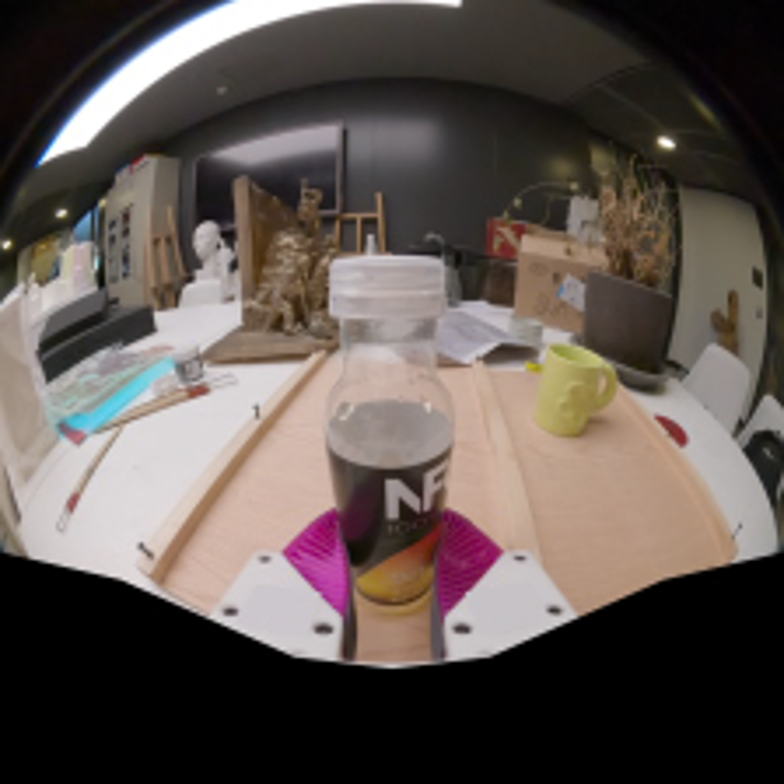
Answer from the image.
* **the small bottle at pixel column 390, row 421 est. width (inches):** 1.6
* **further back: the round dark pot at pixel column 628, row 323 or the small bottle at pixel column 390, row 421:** round dark pot
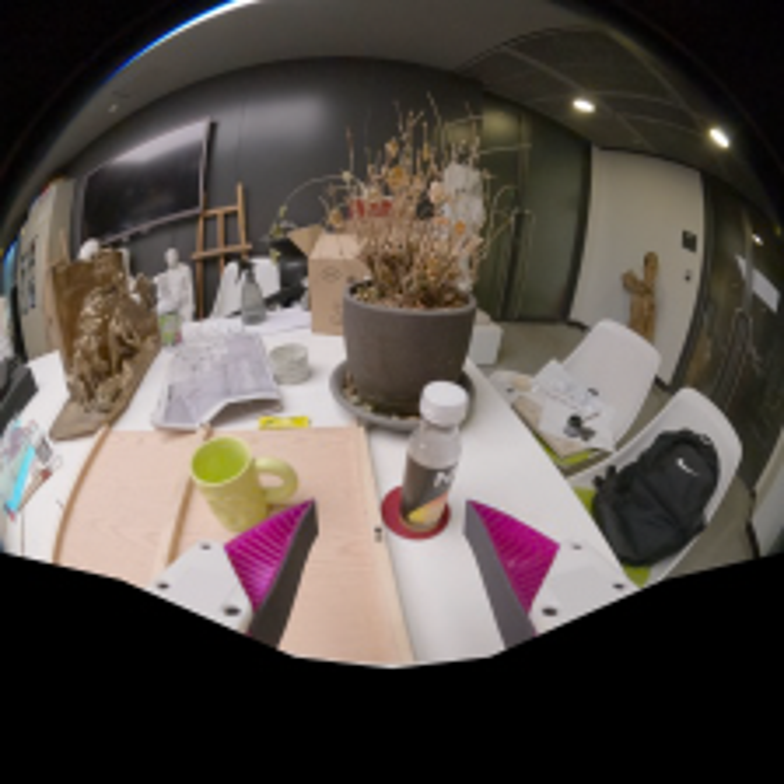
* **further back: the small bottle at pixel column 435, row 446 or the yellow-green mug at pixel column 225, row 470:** yellow-green mug
